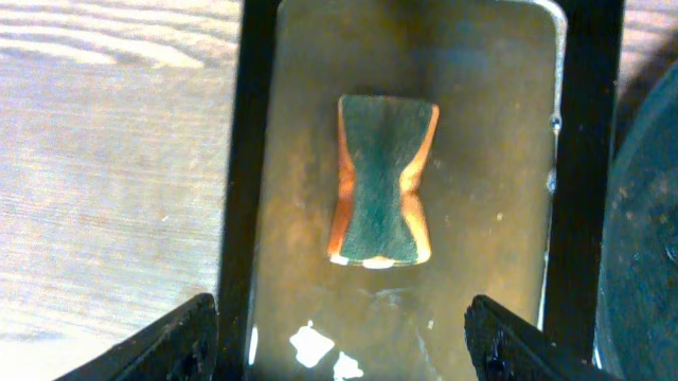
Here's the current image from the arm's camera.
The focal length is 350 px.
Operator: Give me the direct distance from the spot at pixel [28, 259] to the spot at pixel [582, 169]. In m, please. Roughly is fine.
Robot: ~0.34 m
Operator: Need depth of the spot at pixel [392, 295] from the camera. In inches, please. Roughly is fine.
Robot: About 8 in from the camera.
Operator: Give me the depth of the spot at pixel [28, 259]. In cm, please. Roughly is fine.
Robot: Estimated at 23 cm.
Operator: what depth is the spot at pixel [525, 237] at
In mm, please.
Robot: It's roughly 203 mm from the lens.
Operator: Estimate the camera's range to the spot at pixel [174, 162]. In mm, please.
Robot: 220 mm or so.
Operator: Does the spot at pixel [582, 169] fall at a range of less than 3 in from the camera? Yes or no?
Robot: no
